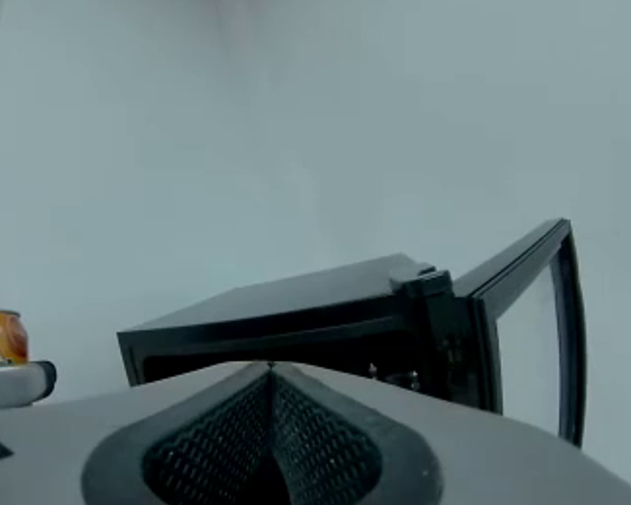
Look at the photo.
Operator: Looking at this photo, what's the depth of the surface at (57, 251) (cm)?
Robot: It's 53.2 cm away.
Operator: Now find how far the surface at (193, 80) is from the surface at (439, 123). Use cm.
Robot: roughly 85.3 cm
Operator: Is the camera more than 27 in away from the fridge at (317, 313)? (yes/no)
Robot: No.
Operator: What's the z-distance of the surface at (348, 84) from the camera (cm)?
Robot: Its depth is about 87.1 cm.
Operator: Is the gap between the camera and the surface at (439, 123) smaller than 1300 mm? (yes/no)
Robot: Yes.
